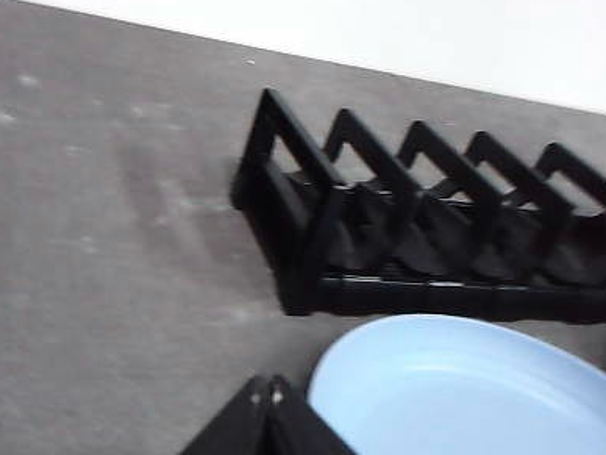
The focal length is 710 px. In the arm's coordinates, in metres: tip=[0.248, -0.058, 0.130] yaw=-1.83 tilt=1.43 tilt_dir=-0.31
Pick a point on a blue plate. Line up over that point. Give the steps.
Blue plate: pixel (505, 427)
Where the gripper would land: below the image
Gap right in the image ≈ 0.150 m
Gap up in the image ≈ 0.149 m
Image right, in the arm's axes = (cos(yaw), sin(yaw)) = (cos(-1.83), sin(-1.83)) = (-0.256, -0.967)
Image up, in the arm's axes = (-sin(yaw), cos(yaw)) = (0.967, -0.256)
Move = gap right × image right + gap up × image up = 0.150 × (-0.256, -0.967) + 0.149 × (0.967, -0.256) = (0.106, -0.183) m
Goal = tip + move = (0.248, -0.058) + (0.106, -0.183) = (0.354, -0.241) m
Length of the move = √(0.106² + (-0.183)²) = 0.211 m
Lined up before moving (within 0.02 m)? 0.211 ≥ 0.02, so no
